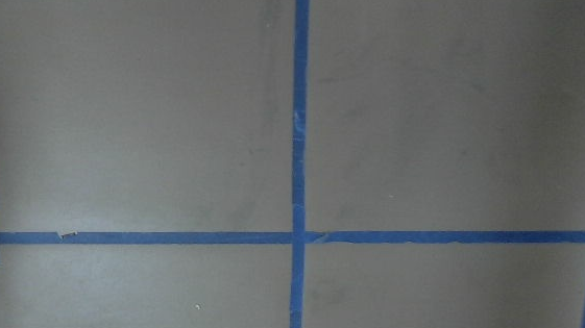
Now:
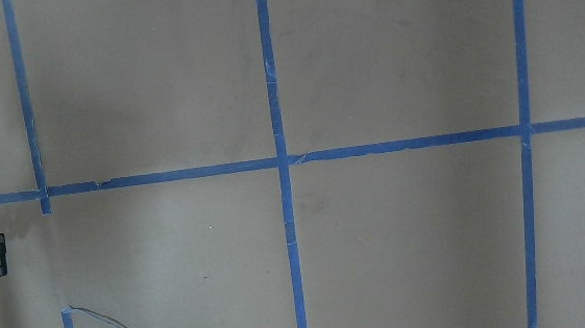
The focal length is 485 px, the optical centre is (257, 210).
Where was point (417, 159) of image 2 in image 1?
[465, 256]
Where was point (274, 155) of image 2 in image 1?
[289, 229]
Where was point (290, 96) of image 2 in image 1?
[320, 159]
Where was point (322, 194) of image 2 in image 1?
[342, 283]
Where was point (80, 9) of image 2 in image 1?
[60, 11]
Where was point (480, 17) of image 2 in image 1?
[573, 93]
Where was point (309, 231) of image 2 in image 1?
[319, 325]
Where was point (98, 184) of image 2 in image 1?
[61, 237]
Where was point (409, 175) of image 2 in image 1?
[452, 274]
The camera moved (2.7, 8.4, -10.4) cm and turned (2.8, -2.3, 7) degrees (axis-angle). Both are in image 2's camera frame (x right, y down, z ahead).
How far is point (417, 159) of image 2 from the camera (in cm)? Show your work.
In image 1: (465, 256)
Lens distortion: small
Without the rotation = (465, 256) rotated by (-2.8, 2.3, -7) degrees = (495, 253)
Shift in y = 253 − 159 = 94 px
Pixels from centre = 253 − 210 = 43 px
Depth = (focal length × move down − pixels from centre × move ahead) / shift = (485 × 8.4 − 43 × (-10.4)) / 94 = (4074 − (-447.2)) / 94 = 4521.2 / 94 = 48.1 cm
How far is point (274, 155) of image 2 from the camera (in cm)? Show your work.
In image 1: (289, 229)
Lens distortion: small
Without the rotation = (289, 229) rotated by (-2.8, 2.3, -7) degrees = (312, 248)
Shift in y = 248 − 155 = 93 px
Pixels from centre = 248 − 210 = 38 px
Depth = (focal length × move down − pixels from centre × move ahead) / shift = (485 × 8.4 − 38 × (-10.4)) / 93 = (4074 − (-395.2)) / 93 = 4469.2 / 93 = 48.1 cm
